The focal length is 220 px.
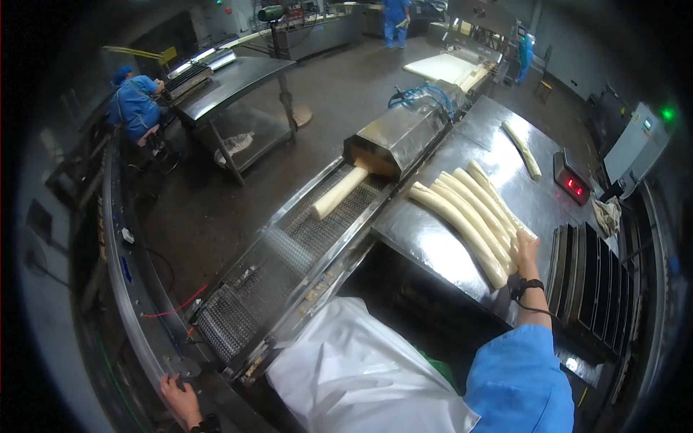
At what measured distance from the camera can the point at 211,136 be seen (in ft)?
5.604

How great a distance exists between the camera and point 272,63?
3.924 ft

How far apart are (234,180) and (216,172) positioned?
0.225 m

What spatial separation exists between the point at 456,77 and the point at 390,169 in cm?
99.9

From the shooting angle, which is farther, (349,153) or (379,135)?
(349,153)

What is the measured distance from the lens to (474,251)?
20.85 inches

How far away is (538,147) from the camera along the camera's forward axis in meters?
0.824

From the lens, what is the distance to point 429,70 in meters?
1.036

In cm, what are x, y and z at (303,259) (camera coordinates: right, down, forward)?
(-13.1, 8.5, 54.8)

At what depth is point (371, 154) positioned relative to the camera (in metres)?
0.639

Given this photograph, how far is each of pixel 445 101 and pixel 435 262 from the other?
2.228 ft

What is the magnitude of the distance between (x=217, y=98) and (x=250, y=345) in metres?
1.327

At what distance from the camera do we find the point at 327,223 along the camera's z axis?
23.78 inches

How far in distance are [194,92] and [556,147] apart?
7.651ft

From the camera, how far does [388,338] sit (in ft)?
1.677

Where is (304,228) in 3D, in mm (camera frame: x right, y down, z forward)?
(-138, 9, 594)

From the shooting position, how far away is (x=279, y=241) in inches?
22.47

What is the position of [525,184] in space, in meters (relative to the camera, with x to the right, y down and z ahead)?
(0.688, -0.167, 0.691)

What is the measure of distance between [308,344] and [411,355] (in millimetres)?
323
